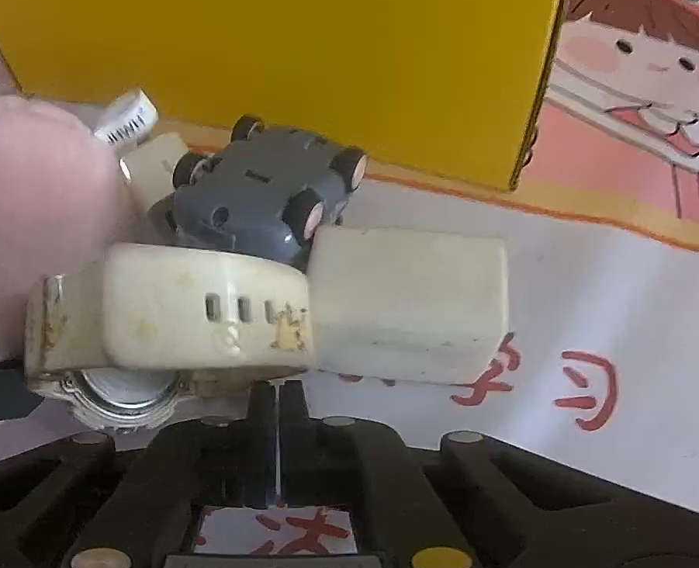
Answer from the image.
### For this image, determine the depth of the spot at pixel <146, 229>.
about 6.9 in

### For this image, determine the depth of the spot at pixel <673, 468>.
about 6.3 in

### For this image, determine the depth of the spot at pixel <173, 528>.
about 2.6 in

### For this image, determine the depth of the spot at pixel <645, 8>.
about 10.8 in

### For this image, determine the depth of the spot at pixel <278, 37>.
about 6.9 in

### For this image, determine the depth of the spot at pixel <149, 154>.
about 7.5 in

